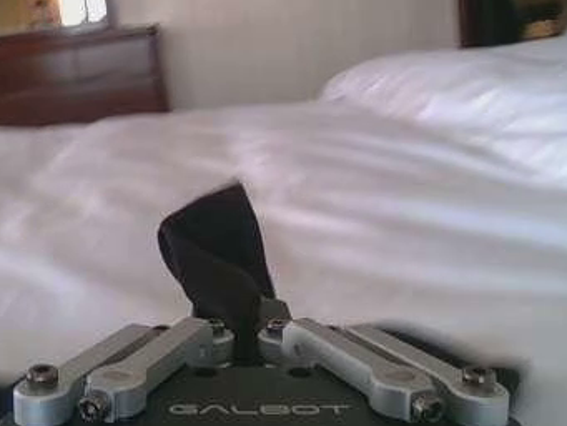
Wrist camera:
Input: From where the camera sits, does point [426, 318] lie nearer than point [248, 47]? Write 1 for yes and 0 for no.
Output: 1
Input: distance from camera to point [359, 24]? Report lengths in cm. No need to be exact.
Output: Measured from the camera, point [359, 24] is 338 centimetres away.
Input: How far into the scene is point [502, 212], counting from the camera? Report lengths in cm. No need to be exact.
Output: The estimated depth of point [502, 212] from the camera is 52 centimetres.
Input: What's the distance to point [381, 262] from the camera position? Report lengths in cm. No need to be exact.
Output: In this image, the depth of point [381, 262] is roughly 47 centimetres.
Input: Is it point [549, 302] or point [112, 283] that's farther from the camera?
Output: Ranking point [549, 302] and point [112, 283] by depth, the farther comes out as point [112, 283].
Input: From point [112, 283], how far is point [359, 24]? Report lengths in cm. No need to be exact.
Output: The distance from point [112, 283] to point [359, 24] is 314 centimetres.
